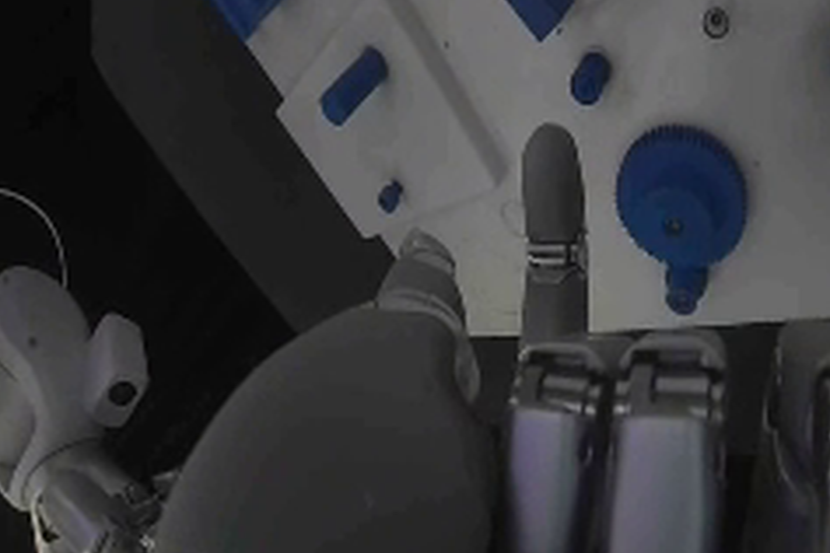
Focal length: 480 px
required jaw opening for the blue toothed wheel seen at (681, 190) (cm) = 5.2
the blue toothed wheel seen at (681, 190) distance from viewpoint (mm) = 182
